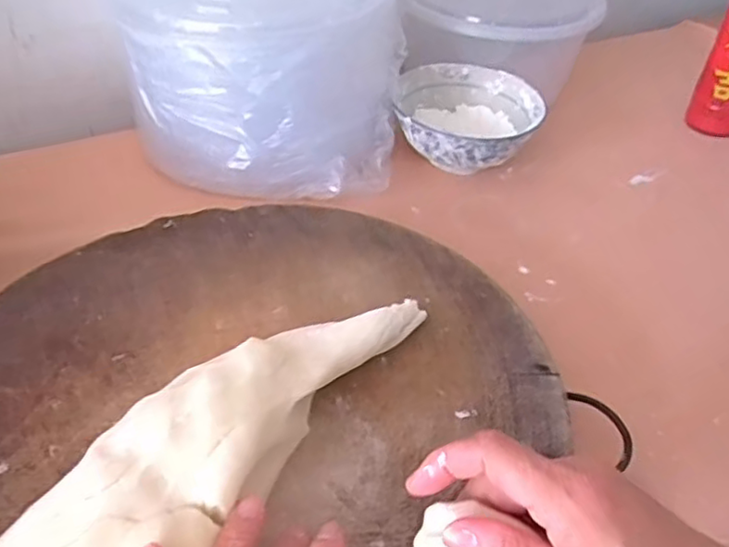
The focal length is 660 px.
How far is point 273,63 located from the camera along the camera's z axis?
0.51 meters

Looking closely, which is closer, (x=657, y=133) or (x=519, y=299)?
(x=519, y=299)

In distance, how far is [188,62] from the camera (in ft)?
1.71

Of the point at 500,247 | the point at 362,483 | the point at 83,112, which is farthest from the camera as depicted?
the point at 83,112

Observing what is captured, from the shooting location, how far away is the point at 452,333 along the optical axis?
420 mm

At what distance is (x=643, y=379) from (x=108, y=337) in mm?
351

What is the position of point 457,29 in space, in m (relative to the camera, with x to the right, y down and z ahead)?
(0.095, -0.249, 0.665)

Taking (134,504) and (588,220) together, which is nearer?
(134,504)

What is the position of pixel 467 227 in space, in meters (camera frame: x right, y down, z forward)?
(0.091, -0.041, 0.578)

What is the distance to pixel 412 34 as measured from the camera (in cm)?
65.4

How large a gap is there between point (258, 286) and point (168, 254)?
2.89 inches

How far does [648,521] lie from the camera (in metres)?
0.23

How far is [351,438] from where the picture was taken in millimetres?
358

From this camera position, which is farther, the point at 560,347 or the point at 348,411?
the point at 560,347

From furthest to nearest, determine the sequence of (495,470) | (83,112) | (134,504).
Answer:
(83,112), (134,504), (495,470)

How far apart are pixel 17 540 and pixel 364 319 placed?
19.1cm

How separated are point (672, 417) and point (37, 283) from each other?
42.4cm

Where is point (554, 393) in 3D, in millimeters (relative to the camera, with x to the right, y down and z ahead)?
(112, 71, 383)

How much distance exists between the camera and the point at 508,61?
0.67 meters

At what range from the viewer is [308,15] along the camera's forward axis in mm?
525

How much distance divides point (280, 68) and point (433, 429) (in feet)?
1.01

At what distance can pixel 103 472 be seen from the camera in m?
0.28

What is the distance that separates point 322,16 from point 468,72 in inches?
8.17
